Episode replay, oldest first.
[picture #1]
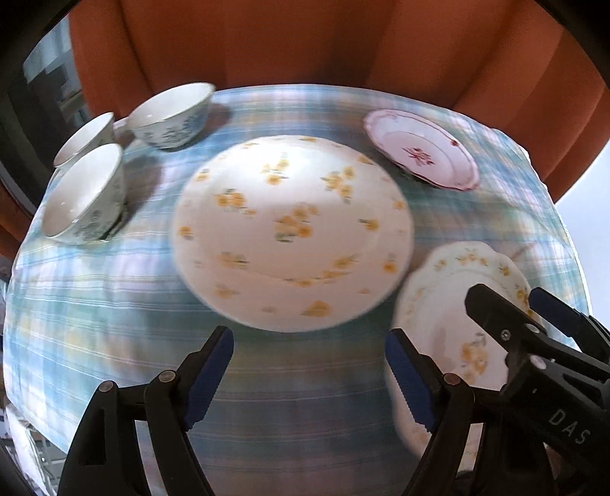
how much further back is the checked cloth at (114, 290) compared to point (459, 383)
Roughly 4 in.

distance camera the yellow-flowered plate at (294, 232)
Roughly 8 in.

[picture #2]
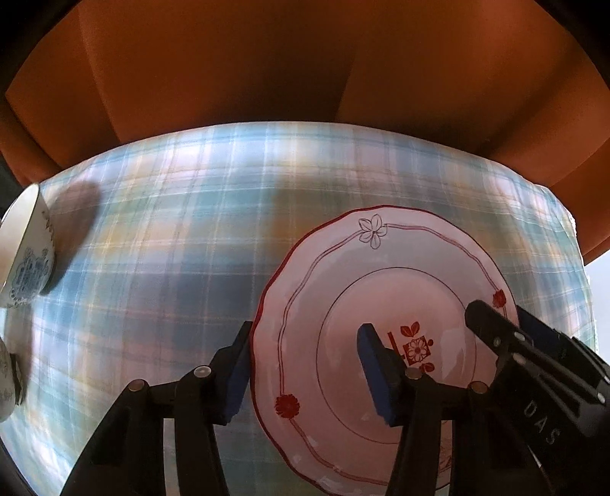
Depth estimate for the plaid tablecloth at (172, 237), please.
Roughly 6 in.

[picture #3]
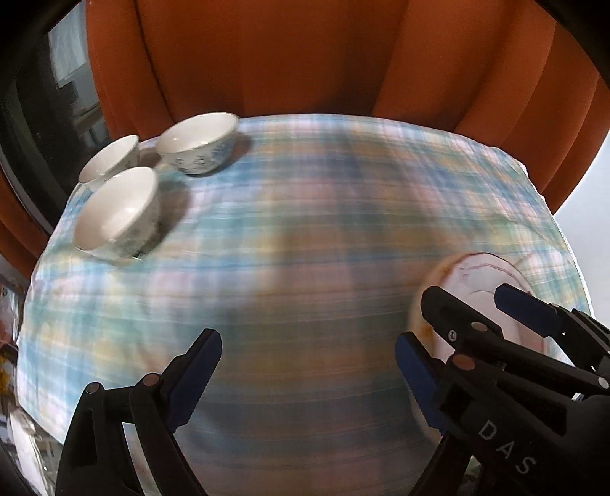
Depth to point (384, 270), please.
Roughly 10 in.

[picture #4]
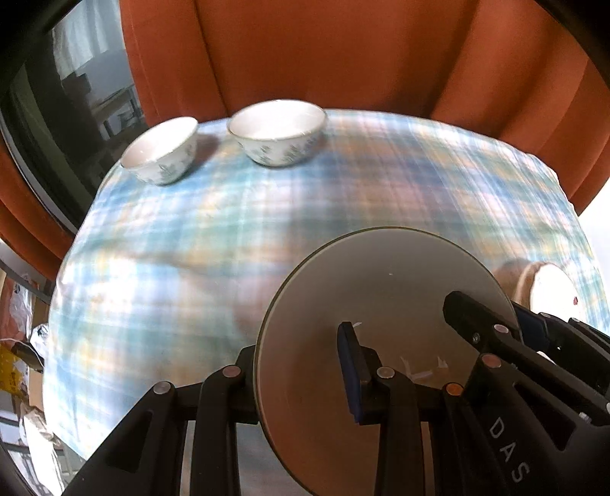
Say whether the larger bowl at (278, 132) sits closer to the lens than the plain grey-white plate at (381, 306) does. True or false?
False.

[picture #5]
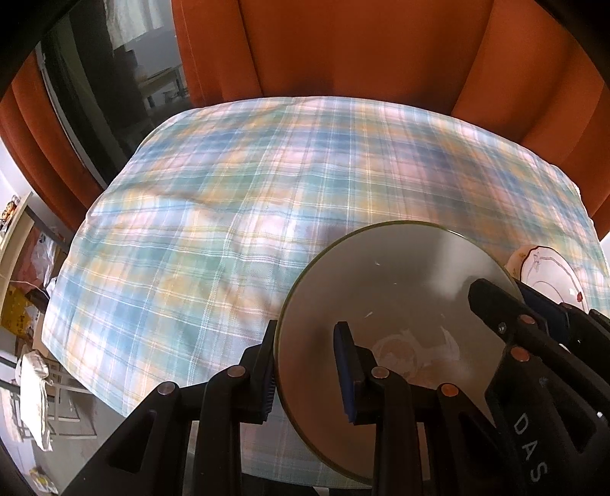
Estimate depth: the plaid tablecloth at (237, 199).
Roughly 10 in.

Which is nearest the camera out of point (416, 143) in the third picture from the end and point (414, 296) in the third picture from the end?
Point (414, 296) in the third picture from the end.

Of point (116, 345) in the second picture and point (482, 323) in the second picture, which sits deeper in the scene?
Point (116, 345) in the second picture.

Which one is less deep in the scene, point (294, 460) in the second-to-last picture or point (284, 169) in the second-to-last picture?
Point (294, 460) in the second-to-last picture.

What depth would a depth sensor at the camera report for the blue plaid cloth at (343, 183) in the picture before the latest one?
Roughly 11 in.

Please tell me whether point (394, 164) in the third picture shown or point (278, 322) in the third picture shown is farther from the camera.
Point (394, 164) in the third picture shown.

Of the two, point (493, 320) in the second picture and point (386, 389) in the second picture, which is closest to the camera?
Point (386, 389) in the second picture.

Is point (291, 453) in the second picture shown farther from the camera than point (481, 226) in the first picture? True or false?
False.

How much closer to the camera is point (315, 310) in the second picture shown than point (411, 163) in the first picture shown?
6 in.

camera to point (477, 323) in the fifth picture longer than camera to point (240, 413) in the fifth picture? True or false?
True.

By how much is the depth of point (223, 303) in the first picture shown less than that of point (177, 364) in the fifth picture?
1 in.

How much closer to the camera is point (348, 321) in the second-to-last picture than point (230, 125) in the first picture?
7 in.

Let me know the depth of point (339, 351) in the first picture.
Roughly 7 in.

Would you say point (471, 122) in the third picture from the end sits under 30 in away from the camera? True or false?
True.

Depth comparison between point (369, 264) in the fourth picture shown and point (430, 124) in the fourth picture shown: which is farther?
Point (430, 124) in the fourth picture shown.

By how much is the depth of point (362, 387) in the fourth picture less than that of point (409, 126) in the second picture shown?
5 in.

